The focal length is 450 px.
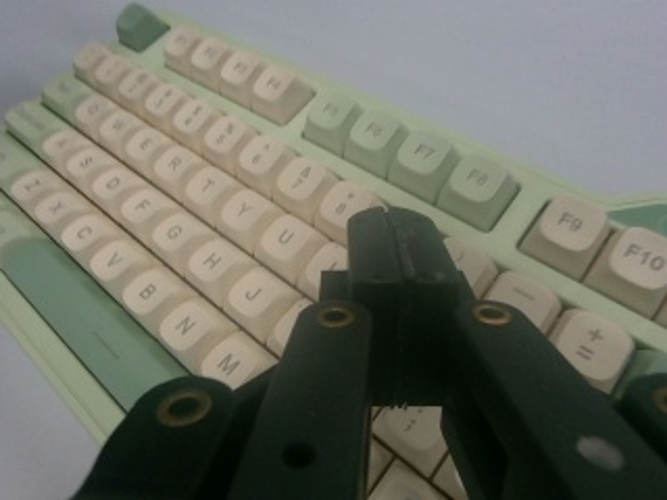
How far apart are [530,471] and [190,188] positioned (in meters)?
0.14

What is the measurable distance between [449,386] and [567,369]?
0.079 feet

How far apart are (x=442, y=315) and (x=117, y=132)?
0.511 ft

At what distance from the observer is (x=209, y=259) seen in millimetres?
141

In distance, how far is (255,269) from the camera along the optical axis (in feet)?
0.45

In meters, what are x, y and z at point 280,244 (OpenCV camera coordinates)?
(-0.016, -0.002, 0.139)

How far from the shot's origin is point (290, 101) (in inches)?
6.60

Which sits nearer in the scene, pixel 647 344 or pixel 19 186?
pixel 647 344

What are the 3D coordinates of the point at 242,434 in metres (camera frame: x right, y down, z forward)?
(-0.012, 0.024, 0.059)

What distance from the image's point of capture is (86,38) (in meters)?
0.28

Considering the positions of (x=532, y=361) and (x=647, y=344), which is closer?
(x=532, y=361)

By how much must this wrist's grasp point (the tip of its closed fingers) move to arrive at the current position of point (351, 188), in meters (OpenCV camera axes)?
(-0.008, -0.025, 0.027)

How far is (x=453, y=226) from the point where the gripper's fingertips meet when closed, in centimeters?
3.4

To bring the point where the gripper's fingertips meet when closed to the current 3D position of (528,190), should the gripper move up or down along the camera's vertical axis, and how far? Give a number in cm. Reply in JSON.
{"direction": "up", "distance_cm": 2.4}

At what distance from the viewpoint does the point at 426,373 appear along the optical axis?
0.08m

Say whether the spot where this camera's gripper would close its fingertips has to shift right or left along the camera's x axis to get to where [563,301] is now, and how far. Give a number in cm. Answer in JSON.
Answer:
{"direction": "right", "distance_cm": 4.6}

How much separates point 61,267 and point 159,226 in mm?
36

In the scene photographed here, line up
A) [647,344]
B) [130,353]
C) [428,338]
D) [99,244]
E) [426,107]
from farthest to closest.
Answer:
[426,107] → [99,244] → [130,353] → [647,344] → [428,338]

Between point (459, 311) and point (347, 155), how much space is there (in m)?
0.09

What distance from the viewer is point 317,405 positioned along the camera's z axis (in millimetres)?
55

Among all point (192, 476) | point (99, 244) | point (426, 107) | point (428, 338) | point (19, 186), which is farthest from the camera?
point (426, 107)

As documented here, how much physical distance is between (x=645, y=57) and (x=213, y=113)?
0.19 m

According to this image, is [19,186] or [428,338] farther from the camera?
[19,186]

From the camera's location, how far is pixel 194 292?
14.0 cm

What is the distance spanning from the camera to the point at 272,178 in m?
0.15

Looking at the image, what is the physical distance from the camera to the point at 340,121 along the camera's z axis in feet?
0.50

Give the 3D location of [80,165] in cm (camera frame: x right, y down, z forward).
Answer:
(-9.5, -3.2, 17.5)
